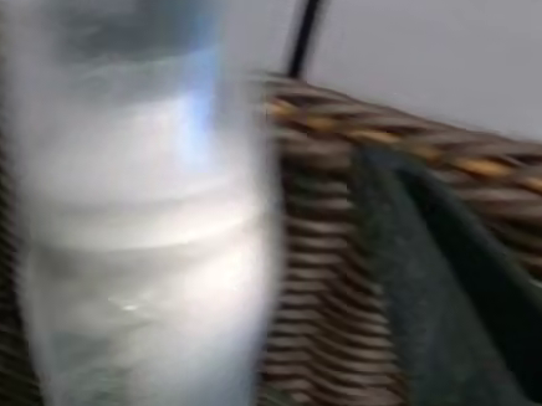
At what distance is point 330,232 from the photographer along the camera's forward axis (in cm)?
19.1

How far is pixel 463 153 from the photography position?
0.574ft

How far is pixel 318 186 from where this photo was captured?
0.18m

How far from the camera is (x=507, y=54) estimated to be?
0.18 m

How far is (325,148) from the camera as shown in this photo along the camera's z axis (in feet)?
0.57

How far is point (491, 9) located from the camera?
0.17m

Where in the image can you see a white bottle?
(139, 257)

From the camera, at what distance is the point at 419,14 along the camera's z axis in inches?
6.93

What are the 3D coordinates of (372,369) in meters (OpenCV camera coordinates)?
(0.025, 0.044, 0.224)

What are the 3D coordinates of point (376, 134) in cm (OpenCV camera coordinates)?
(2.1, -1.4, 17.5)

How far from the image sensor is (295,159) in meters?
0.17
